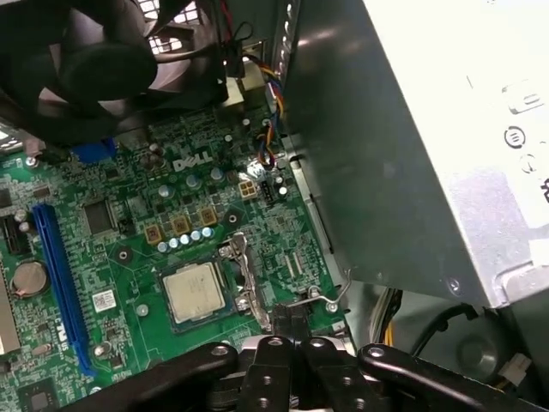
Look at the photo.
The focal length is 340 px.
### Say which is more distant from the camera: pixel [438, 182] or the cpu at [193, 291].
The cpu at [193, 291]

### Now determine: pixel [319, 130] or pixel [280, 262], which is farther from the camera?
Pixel [280, 262]

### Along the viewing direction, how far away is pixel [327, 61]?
About 14.1 cm

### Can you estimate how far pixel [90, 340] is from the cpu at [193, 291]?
About 7.3 cm

